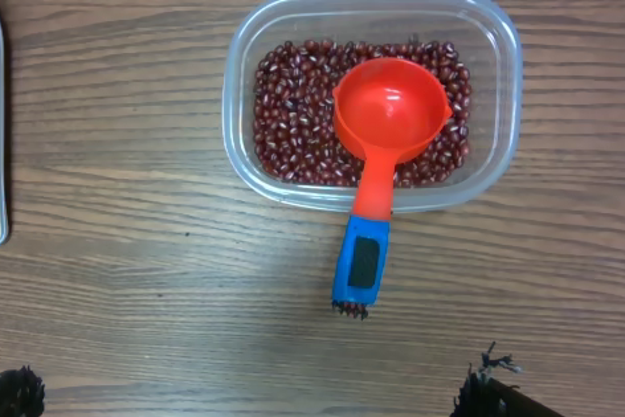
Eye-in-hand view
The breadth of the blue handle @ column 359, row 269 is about 2 centimeters.
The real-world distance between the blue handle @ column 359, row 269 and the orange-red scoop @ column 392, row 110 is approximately 11 centimeters.
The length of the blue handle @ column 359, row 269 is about 4 centimeters.
